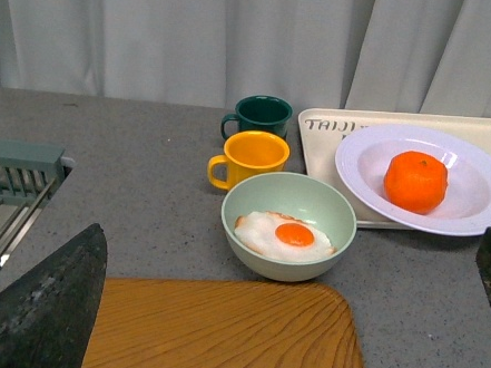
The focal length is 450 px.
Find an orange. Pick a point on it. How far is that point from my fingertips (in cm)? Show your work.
Where the fingertips would meet: at (292, 240), depth ≈ 10.2 cm
Orange: at (416, 182), depth ≈ 50.7 cm
Ahead = object depth - fingertip depth = 50.7 - 10.2 = 40.5 cm
Right of the fingertips ≈ 18.3 cm
Down from the fingertips ≈ 0.8 cm
Straight-line distance = √(ahead² + right² + down²) = √(40.5² + 18.3² + 0.8²) = 44.4 cm
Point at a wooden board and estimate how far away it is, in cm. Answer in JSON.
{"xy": [222, 352], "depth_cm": 36.1}
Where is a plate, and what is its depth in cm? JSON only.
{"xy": [475, 193], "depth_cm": 57.0}
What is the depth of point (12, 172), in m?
0.613
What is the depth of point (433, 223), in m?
0.481
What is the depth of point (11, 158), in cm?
59.2
